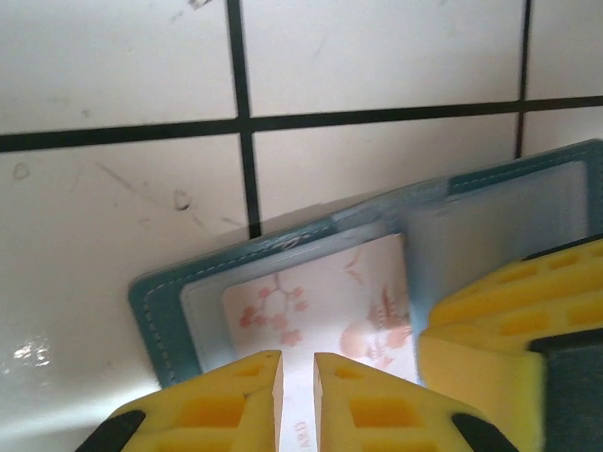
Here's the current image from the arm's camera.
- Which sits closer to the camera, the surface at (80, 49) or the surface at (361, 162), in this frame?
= surface at (80, 49)
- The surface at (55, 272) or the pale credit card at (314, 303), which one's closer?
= surface at (55, 272)
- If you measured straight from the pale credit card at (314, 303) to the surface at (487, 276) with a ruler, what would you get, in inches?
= 2.2
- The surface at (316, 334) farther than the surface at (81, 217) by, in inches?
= 1.0
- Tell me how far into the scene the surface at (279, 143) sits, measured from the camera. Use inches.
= 4.2
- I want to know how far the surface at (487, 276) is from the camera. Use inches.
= 4.9
